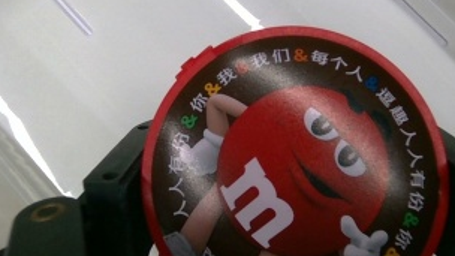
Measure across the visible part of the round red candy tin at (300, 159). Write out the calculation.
Real span ~ 5.5 cm
Edges: (144, 159), (445, 159)
Span in pixels = 445 - 144 = 301 px
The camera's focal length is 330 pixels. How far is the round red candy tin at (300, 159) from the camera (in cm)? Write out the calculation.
Distance from the camera = focal length * real span / span in pixels = 330 * 5.5 / 301 = 6.0 cm
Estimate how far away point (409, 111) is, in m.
0.06
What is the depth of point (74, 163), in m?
0.14
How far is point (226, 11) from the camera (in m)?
0.15
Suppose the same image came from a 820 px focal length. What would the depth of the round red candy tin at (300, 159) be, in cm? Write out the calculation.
Distance from the camera = focal length * real span / span in pixels = 820 * 5.5 / 301 = 15.0 cm
